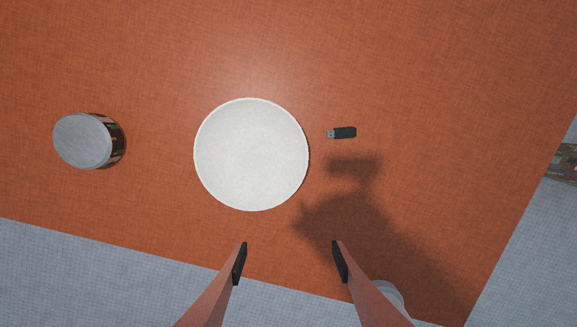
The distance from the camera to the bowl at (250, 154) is 0.353 meters.
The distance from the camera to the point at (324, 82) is 0.338 meters.
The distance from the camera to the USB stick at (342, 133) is 0.344 meters.
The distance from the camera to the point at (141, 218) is 0.373 meters.
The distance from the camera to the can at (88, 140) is 0.312 meters.
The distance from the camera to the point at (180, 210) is 0.372 meters.
